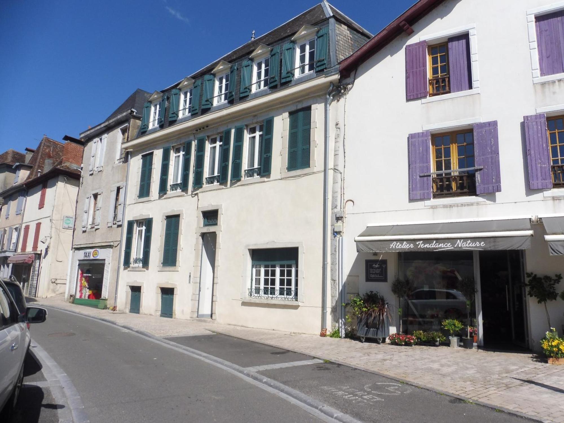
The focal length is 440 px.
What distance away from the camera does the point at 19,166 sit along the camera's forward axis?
3331cm

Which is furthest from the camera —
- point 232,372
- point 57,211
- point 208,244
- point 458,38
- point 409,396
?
point 57,211

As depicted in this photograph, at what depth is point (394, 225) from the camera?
10555 mm

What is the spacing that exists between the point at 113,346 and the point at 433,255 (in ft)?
24.8

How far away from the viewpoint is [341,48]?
13289 millimetres

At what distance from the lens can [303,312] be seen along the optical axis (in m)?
12.0

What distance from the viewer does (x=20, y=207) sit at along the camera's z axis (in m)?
31.0

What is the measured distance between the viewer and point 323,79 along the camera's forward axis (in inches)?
492

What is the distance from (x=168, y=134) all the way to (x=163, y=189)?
86.7 inches

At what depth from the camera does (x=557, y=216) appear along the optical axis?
29.2ft

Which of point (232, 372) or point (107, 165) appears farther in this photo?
point (107, 165)

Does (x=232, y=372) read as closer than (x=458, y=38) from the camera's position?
Yes

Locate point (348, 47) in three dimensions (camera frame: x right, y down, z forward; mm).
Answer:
(2075, -5101, 13688)

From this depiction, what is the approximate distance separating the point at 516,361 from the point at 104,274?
55.5 feet

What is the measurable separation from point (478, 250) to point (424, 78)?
4.64m

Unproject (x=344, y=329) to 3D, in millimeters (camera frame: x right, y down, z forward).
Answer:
(1579, 2989, 11172)

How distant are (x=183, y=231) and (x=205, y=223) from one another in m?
1.19

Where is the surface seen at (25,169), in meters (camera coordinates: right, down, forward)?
(-19.21, -3.14, 33.00)

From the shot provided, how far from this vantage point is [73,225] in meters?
25.3

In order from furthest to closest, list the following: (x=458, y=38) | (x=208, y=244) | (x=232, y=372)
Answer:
(x=208, y=244)
(x=458, y=38)
(x=232, y=372)

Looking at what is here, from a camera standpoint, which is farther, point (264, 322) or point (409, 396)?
point (264, 322)

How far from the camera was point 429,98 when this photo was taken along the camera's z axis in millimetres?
10844

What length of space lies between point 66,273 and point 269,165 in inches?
740
